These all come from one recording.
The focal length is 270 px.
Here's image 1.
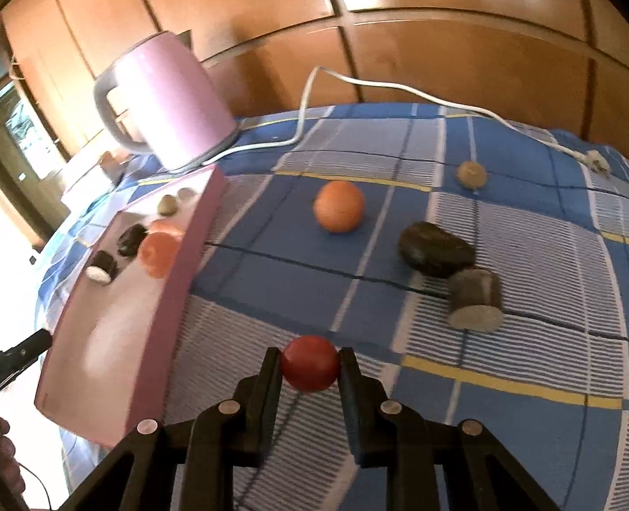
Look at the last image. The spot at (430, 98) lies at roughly 30.7 cm from the camera.
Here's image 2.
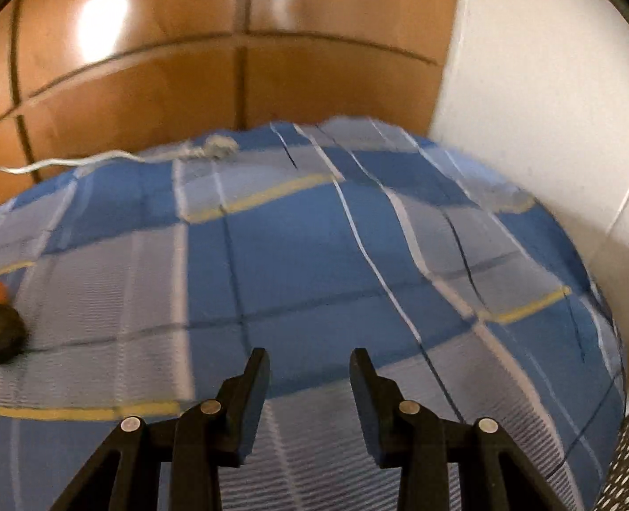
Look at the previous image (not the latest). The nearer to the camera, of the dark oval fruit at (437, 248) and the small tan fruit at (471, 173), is the dark oval fruit.
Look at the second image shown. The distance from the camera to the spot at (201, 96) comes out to 33.9 cm.
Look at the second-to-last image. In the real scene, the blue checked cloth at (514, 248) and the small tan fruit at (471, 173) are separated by 7.6 cm, point to point.
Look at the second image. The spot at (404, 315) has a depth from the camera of 16.4 cm.
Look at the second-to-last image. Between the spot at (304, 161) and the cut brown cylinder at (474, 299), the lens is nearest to the cut brown cylinder at (474, 299).
